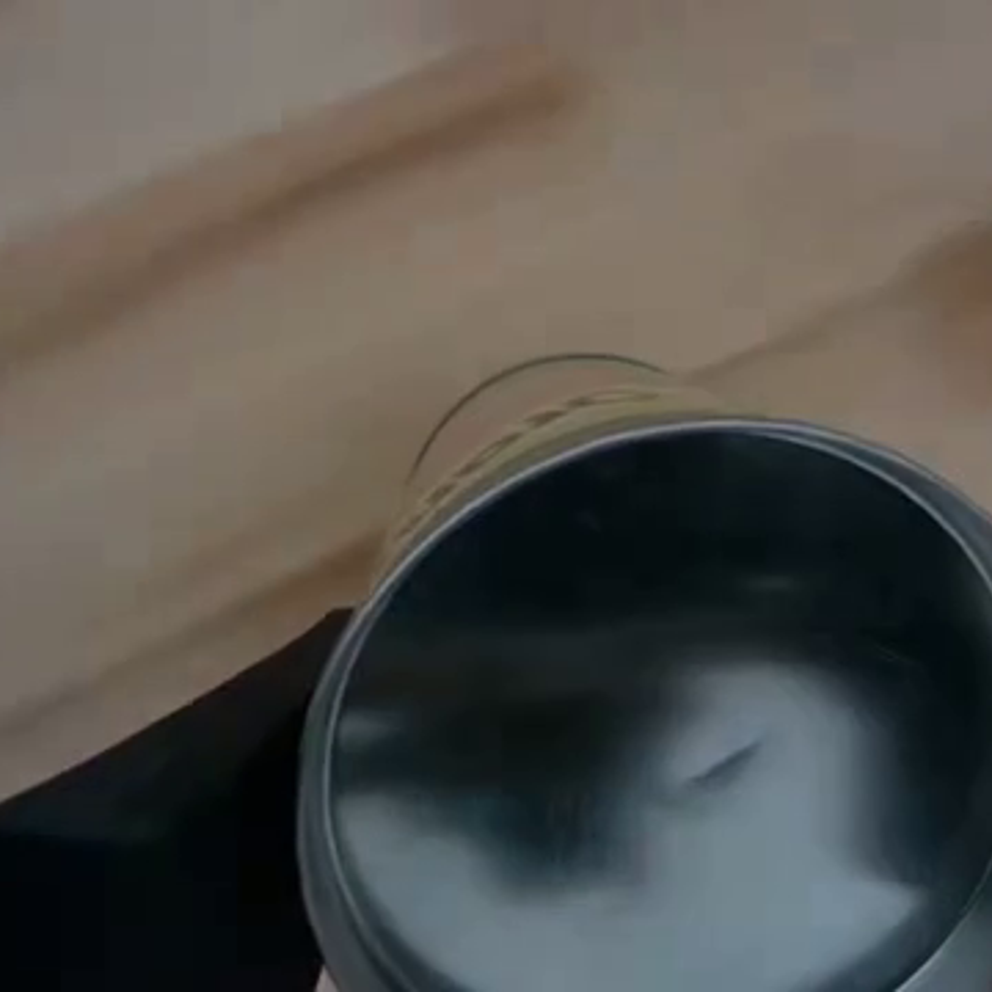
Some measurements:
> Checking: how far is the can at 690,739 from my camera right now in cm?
around 9.3 cm
